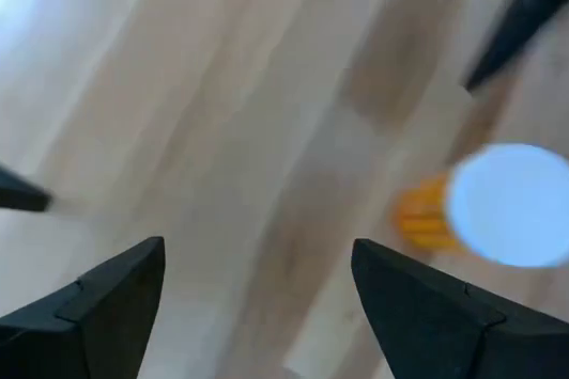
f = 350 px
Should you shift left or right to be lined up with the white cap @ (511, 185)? Right
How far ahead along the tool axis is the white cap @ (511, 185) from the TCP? Roughly 0.7 in
